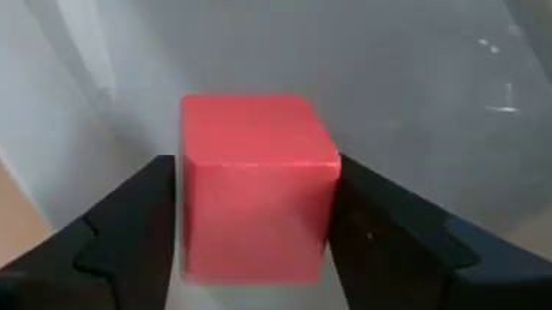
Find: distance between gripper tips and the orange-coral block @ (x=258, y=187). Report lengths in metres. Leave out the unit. 0.019
